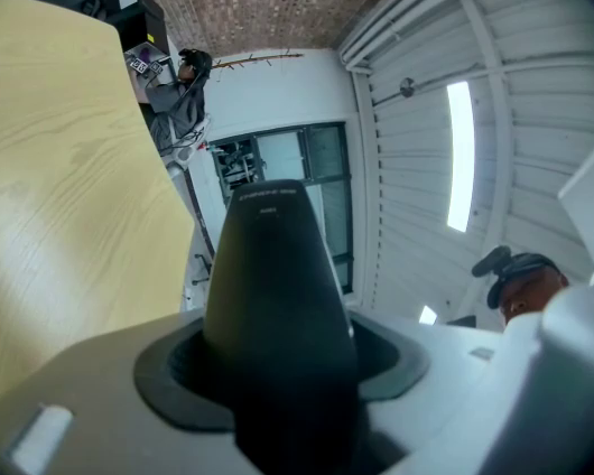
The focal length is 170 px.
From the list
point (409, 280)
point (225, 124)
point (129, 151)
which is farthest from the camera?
point (409, 280)

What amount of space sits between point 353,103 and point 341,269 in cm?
312.2

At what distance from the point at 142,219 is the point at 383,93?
9.504 feet

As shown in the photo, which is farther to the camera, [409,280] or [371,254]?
[371,254]

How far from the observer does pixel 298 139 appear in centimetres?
243.8

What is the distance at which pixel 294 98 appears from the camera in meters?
1.917

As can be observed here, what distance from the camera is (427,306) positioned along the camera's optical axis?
164.1cm

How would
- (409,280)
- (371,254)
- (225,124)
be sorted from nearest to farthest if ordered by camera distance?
(225,124) < (409,280) < (371,254)

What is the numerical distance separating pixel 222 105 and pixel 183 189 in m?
1.253

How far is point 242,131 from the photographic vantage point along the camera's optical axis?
6.421 ft

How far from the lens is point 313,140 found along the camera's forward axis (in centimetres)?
249.1

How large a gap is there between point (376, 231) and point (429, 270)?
3.837ft

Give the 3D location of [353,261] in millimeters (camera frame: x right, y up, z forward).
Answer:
(1213, -520, 3568)

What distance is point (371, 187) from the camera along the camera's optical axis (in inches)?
101.88

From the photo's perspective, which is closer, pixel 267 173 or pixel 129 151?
pixel 129 151

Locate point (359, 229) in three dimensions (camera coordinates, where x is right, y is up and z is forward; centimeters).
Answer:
(115.4, 14.9, 307.2)

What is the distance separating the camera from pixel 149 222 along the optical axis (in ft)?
0.942

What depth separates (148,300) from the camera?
23.4cm

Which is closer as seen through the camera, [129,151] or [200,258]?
[129,151]

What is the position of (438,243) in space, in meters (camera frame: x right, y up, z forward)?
(1.701, -0.094, 1.743)

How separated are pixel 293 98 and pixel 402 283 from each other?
325.2 centimetres

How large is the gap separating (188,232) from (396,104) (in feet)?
8.689

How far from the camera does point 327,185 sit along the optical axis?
112.33 inches
